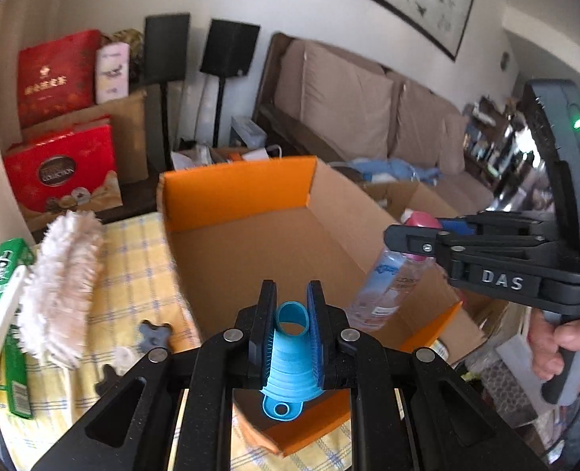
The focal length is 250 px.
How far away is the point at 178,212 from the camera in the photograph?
293 mm

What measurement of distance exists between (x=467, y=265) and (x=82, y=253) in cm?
33.1

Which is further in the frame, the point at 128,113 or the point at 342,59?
the point at 342,59

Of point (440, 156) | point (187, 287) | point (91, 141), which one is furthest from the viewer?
point (440, 156)

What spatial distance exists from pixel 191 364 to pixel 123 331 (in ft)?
0.68

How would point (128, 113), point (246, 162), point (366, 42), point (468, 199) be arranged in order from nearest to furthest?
point (246, 162), point (128, 113), point (366, 42), point (468, 199)

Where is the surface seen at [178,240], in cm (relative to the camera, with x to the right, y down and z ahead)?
(-14.8, 0.7, 30.5)

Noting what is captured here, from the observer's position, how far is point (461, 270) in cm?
9.2

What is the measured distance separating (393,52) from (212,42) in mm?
1128

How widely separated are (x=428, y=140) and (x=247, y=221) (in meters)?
1.47

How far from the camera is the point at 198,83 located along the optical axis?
800mm

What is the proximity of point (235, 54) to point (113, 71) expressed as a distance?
1.390 ft

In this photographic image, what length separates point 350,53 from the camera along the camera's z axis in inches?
35.43

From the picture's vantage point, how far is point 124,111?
1.518 ft

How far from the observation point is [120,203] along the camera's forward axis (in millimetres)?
543

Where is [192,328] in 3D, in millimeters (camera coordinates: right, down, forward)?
(-65, 62, 147)

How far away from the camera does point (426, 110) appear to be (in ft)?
4.01

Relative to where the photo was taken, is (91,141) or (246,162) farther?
(91,141)

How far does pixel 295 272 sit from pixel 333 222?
11.0cm

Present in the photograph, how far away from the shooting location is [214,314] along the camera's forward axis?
9.76 inches

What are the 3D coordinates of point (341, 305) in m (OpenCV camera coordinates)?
(0.064, 0.088, 0.295)

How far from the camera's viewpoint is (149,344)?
192 millimetres

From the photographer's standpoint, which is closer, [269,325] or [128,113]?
[269,325]
